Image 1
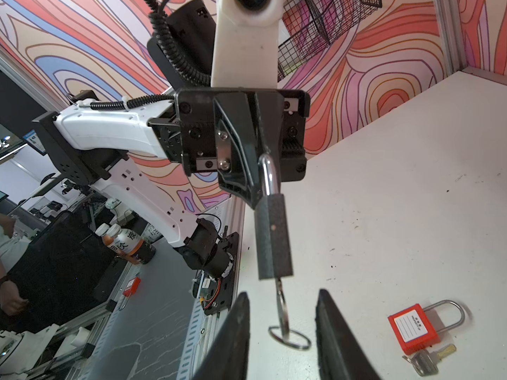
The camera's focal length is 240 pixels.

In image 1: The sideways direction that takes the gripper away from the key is left.
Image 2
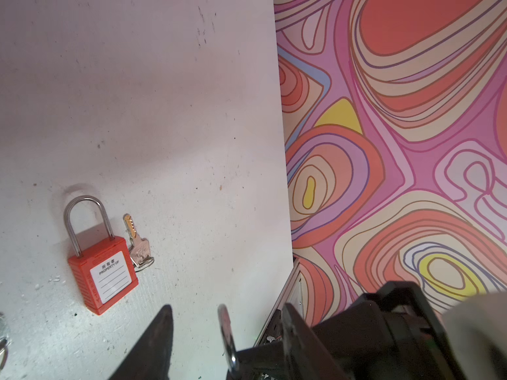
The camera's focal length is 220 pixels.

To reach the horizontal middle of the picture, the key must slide right.
